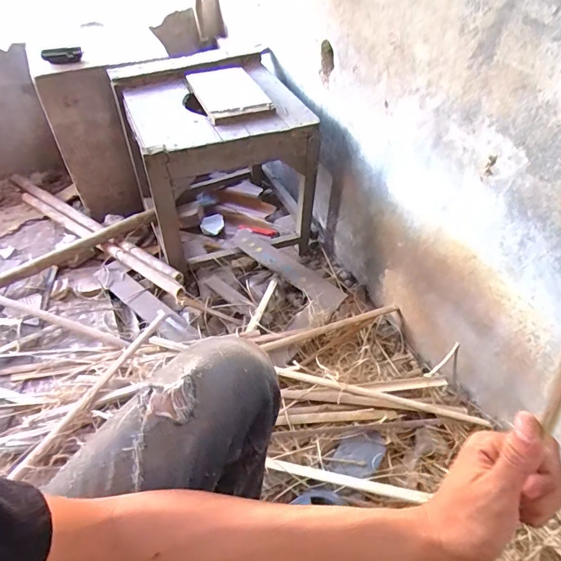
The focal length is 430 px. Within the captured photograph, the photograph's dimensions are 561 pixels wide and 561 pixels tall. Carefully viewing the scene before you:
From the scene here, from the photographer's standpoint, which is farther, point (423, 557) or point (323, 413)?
point (323, 413)

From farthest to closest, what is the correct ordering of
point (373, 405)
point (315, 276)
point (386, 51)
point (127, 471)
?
point (315, 276), point (373, 405), point (386, 51), point (127, 471)

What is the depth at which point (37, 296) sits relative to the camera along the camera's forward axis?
1.209 metres

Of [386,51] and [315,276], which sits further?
[315,276]

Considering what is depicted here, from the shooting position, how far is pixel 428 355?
1.049 metres

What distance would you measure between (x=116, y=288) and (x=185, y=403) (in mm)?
888

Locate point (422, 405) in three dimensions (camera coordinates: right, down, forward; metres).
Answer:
(0.300, 0.264, 0.903)

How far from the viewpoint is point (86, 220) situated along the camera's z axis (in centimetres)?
137.0

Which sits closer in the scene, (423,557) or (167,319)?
(423,557)

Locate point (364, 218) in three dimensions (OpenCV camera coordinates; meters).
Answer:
(0.214, -0.157, 1.084)

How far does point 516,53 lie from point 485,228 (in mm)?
272

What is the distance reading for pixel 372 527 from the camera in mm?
318

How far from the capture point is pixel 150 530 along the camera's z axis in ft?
1.078

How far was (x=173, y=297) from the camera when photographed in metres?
1.154

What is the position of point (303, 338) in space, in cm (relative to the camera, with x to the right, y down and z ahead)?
(5.5, 13.9, 103.2)

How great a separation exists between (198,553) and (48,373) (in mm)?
850

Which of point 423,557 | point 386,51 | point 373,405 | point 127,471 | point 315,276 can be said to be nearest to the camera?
point 423,557

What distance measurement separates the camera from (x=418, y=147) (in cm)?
82.3

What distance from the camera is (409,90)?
2.627 feet

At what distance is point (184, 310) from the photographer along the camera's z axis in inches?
44.50

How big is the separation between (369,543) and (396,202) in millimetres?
749

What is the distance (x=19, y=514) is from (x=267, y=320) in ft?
2.720

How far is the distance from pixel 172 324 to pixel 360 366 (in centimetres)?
47.9
